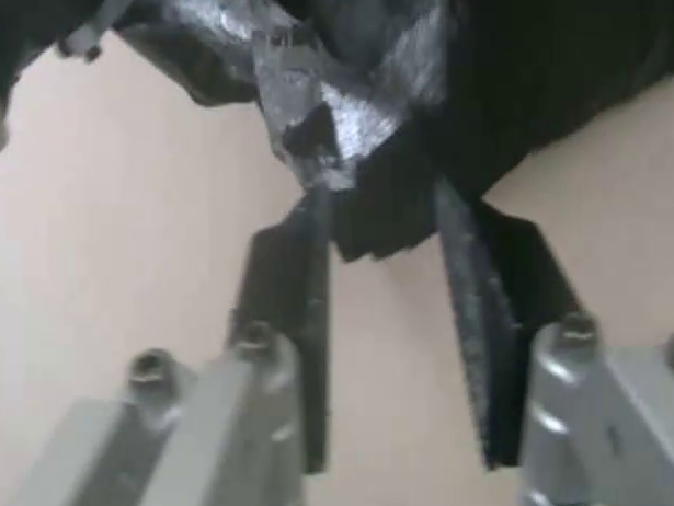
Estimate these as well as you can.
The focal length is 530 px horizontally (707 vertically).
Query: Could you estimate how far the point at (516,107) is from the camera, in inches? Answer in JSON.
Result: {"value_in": 11.8}
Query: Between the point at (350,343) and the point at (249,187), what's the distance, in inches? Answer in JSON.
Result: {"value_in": 6.0}
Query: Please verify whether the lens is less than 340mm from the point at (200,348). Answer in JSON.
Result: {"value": false}
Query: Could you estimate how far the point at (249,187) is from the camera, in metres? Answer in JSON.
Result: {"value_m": 0.471}
